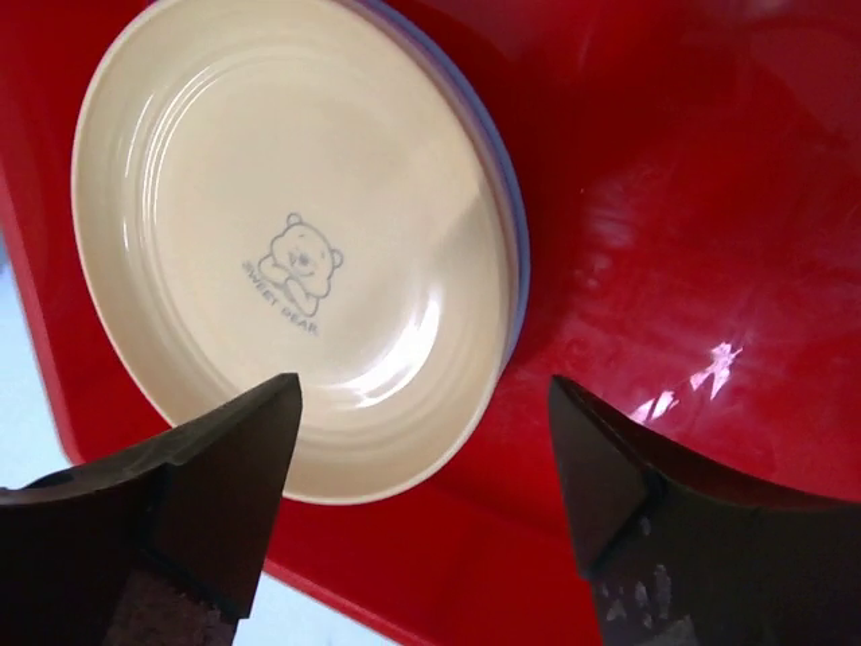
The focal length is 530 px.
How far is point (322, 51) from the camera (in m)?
0.180
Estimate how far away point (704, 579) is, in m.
0.061
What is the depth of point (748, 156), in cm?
17.0
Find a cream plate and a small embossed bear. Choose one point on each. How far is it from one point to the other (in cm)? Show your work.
Cream plate: pixel (285, 205), depth ≈ 21.7 cm
Small embossed bear: pixel (300, 263), depth ≈ 22.4 cm
Difference across the image ≈ 2.3 cm
Depth difference = 22.4 - 21.7 = 0.7 cm
Straight-line distance = √(difference across the image² + depth difference²) = √(2.3² + 0.7²) = 2.4 cm
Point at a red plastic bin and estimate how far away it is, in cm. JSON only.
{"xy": [682, 133], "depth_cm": 17.5}
